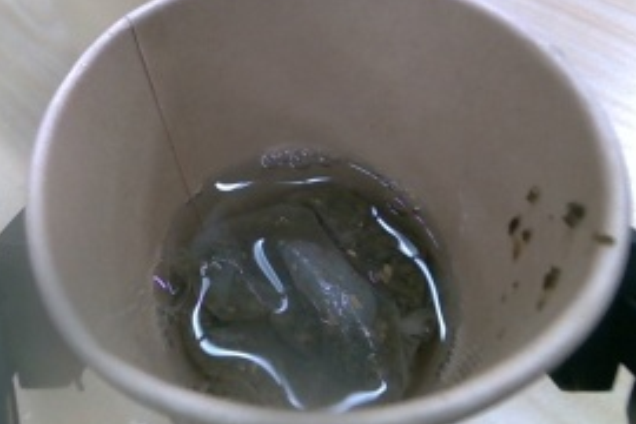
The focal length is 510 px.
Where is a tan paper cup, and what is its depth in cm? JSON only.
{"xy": [335, 57], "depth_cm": 11.1}
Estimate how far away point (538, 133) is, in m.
0.080
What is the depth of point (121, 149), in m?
0.094
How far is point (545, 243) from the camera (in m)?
0.076
